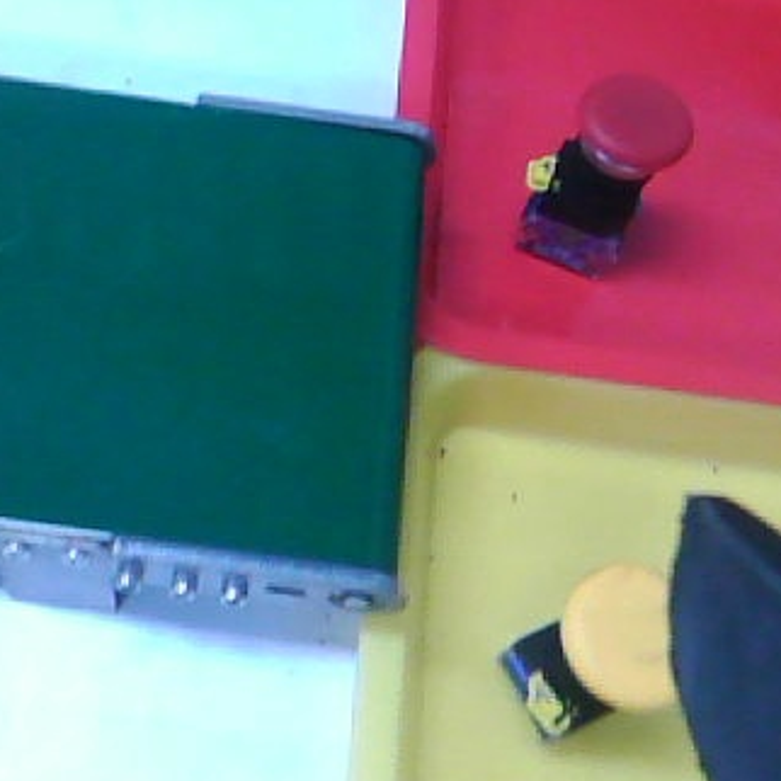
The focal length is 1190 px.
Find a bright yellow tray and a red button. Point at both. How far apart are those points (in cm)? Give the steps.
Bright yellow tray: pixel (544, 479), depth ≈ 40.8 cm
Red button: pixel (636, 122), depth ≈ 38.8 cm
Difference in the image plane ≈ 12.2 cm
Depth difference = 40.8 − 38.8 = 2.0 cm
Distance = √(difference in the image plane² + depth difference²) = √(12.2² + 2.0²) = 12.4 cm
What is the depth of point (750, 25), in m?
0.52
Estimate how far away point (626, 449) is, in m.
0.41
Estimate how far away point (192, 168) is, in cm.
37.7
